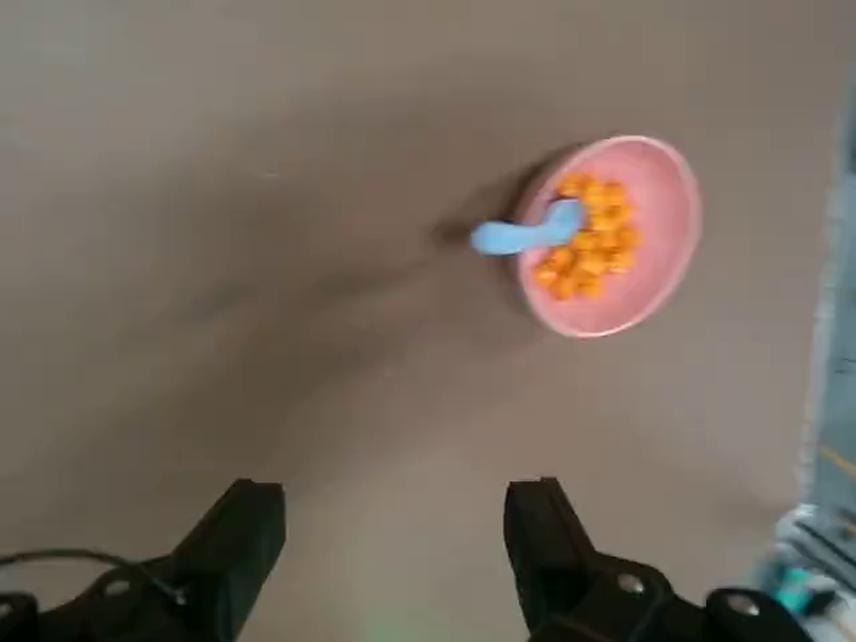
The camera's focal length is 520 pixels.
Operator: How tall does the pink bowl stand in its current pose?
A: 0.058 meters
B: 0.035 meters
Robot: A
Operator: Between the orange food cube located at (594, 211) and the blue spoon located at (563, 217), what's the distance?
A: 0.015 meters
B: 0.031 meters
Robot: B
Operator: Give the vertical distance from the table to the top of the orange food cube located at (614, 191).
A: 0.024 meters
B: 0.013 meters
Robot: A
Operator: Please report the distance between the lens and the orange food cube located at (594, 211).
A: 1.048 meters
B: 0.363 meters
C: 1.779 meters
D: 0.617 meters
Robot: B
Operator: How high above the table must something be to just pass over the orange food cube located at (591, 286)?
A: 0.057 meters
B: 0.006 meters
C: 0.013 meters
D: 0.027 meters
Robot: D
